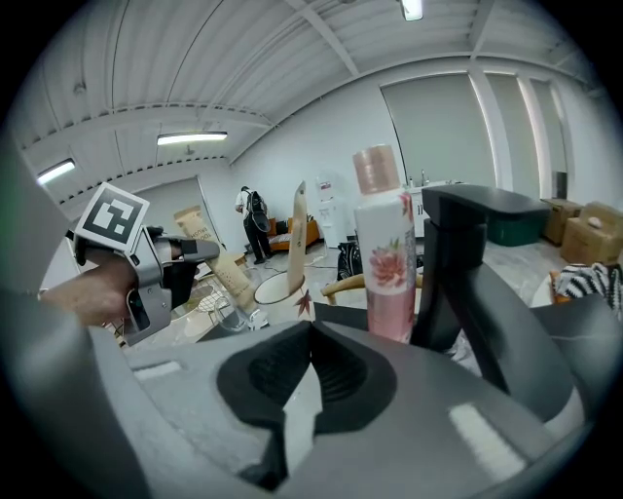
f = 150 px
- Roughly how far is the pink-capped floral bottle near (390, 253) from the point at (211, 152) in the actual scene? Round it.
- Roughly 4.6 metres
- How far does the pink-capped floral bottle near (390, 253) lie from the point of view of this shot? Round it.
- Roughly 0.1 metres
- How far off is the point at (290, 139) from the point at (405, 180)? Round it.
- Roughly 2.4 metres
